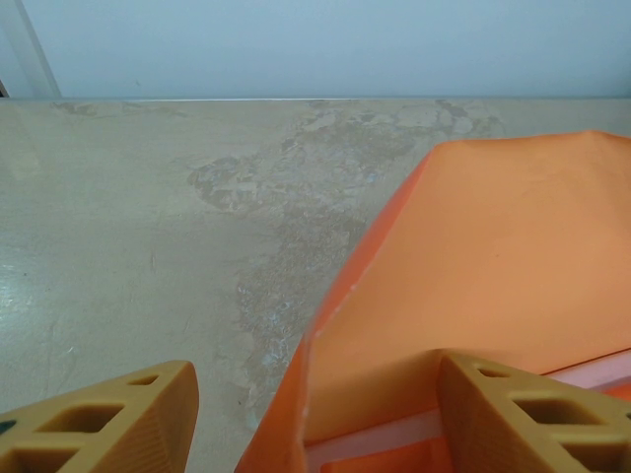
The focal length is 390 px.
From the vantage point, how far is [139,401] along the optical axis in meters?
0.07

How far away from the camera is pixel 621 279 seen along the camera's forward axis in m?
0.10

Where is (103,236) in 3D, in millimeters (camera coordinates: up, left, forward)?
(-2, 169, 310)

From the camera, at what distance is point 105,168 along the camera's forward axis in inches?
14.37

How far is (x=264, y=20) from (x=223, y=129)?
162mm

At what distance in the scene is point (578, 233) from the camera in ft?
0.31

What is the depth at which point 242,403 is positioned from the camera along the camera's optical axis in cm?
23.2

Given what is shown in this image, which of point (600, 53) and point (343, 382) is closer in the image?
point (343, 382)

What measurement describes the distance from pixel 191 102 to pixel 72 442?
0.45m

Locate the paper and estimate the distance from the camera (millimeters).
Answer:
[493, 277], 90 millimeters

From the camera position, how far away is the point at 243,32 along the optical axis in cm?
47.9

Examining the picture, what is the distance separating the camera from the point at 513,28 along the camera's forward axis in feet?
1.75

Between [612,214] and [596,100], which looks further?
[596,100]

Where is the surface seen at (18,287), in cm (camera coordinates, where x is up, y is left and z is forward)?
(-3.8, 21.0, 27.2)

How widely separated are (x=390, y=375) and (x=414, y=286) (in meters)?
0.02

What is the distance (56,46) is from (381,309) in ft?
1.83

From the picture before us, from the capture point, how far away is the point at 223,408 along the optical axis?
22.9cm

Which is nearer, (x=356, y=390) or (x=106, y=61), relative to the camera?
(x=356, y=390)
